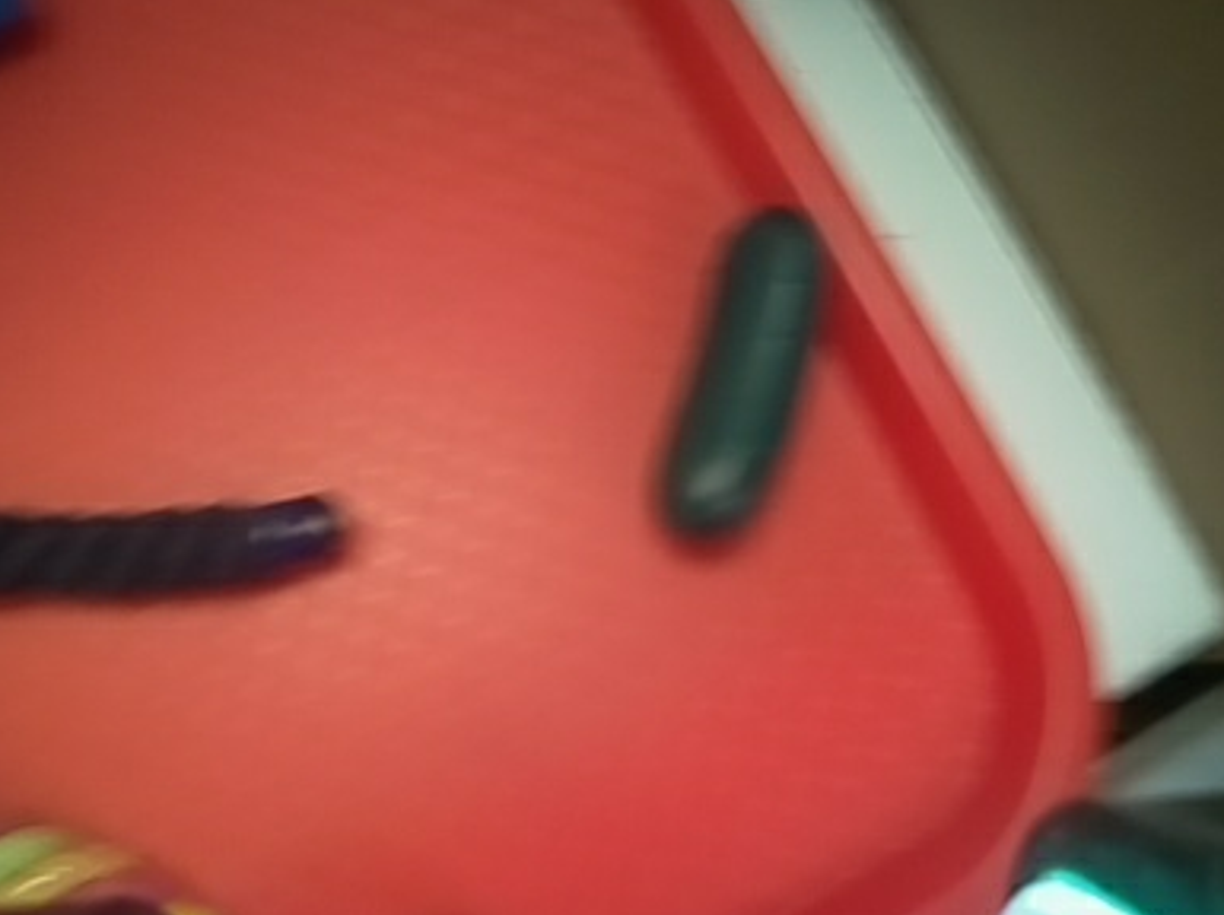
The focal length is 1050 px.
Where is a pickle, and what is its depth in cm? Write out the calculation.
Location: (745, 370)
Endpoints: (697, 542), (798, 214)
Size in pixels = √((798 − 697)² + (542 − 214)²) = 343 px
Physical size ≈ 6.9 cm
Distance = focal length × physical size ÷ size in pixels = 1050 × 6.9 ÷ 343 = 21.1 cm
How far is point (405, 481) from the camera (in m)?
0.213
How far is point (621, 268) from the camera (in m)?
0.225
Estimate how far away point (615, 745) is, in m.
0.213
